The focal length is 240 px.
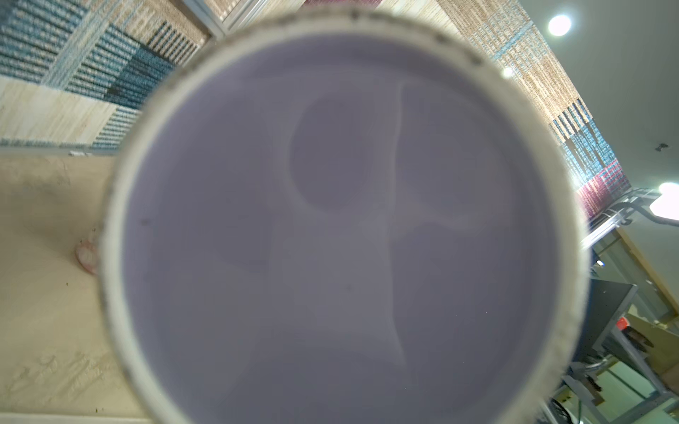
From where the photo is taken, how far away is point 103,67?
1.456 ft

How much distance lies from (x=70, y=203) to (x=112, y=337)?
0.526 m

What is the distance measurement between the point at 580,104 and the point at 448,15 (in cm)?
40.1

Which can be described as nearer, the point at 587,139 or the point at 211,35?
the point at 211,35

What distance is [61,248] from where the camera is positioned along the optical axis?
349mm

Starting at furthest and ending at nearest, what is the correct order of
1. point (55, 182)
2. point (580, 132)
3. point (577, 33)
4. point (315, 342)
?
point (580, 132) → point (577, 33) → point (55, 182) → point (315, 342)

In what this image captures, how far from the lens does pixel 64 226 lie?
1.222 ft

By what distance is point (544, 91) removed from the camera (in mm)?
600

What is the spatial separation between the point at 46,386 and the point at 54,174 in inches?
13.30

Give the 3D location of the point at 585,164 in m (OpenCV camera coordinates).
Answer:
(0.697, -0.101, 0.636)

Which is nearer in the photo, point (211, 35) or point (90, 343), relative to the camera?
point (90, 343)

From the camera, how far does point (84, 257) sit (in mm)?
360

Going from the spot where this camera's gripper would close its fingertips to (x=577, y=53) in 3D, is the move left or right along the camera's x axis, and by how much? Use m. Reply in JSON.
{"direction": "right", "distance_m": 0.619}

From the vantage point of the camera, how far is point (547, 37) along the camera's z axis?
576 millimetres

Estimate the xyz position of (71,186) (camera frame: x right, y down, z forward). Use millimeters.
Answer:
(-460, -30, 429)

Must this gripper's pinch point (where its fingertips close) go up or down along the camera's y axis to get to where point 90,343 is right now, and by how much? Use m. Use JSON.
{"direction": "down", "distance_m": 0.117}

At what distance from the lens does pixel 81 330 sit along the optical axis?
30.6 cm

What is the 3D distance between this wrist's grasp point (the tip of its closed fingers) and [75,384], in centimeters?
36.3

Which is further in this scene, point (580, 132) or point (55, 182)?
point (580, 132)

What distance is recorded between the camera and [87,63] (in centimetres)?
41.7

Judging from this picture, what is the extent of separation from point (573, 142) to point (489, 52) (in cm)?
32.0

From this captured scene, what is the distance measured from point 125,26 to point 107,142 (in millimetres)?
282

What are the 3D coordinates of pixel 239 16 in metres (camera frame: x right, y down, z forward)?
(-0.208, -0.425, 0.572)

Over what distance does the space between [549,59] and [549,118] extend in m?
0.131

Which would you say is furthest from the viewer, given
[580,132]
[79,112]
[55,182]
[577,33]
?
[580,132]

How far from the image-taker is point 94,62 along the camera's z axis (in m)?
0.425

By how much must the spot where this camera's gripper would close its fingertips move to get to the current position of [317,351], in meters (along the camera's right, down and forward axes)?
(-0.001, -0.019, -0.038)
